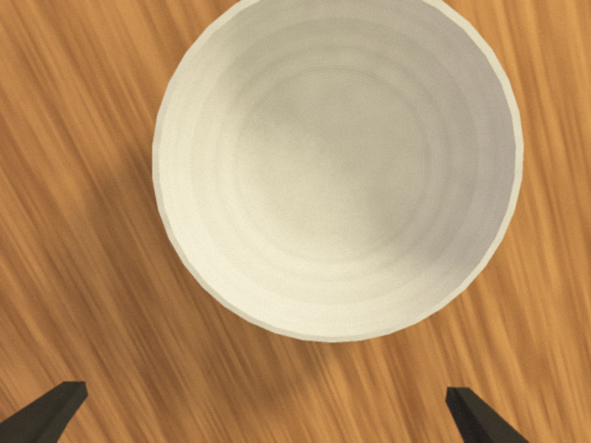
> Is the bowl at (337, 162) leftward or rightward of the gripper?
right
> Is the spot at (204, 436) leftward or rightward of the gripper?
left
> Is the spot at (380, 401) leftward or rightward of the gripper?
right
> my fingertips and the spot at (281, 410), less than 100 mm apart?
nope
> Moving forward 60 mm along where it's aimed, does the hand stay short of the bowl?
yep
